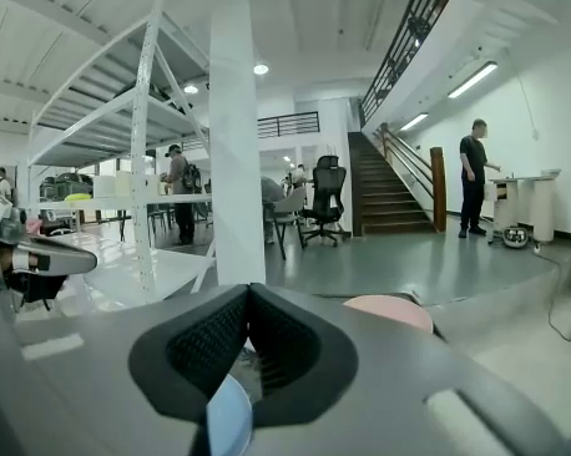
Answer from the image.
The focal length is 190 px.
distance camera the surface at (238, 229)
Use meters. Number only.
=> 0.98
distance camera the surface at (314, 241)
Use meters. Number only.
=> 2.73
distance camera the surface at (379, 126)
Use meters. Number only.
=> 4.56
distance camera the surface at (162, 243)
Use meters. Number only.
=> 2.66
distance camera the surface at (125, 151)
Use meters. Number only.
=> 1.14
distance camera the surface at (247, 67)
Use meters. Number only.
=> 0.88
